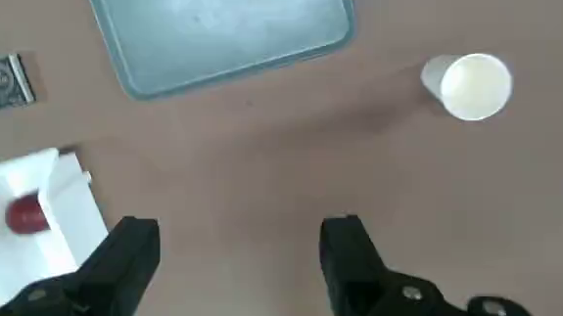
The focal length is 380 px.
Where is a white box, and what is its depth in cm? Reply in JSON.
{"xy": [9, 248], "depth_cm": 58.5}
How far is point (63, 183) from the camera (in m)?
0.544
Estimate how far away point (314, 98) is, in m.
0.554
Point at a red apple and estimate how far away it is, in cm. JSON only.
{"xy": [25, 215], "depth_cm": 54.9}
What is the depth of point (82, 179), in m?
0.587
